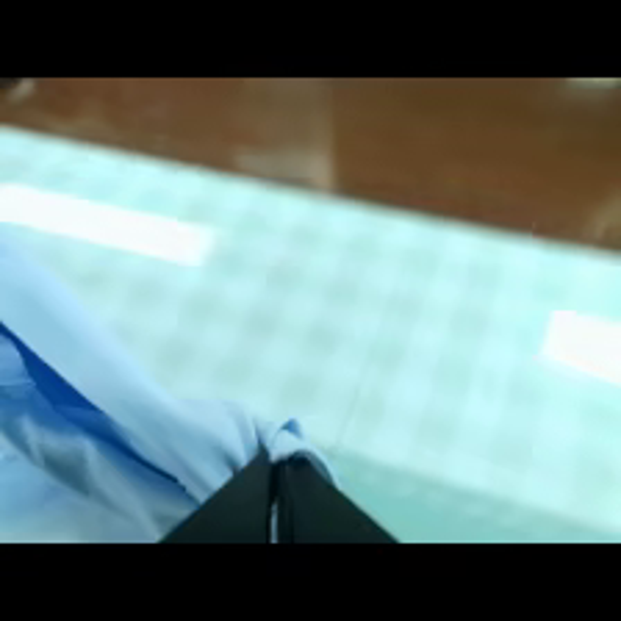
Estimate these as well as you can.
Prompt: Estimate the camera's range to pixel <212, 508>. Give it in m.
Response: approx. 0.147 m

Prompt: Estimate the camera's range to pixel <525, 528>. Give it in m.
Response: approx. 0.587 m

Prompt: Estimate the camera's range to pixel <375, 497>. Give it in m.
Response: approx. 0.617 m

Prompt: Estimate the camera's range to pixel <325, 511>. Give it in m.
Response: approx. 0.147 m

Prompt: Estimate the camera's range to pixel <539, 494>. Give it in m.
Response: approx. 0.602 m

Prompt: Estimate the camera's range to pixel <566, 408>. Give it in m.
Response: approx. 0.651 m

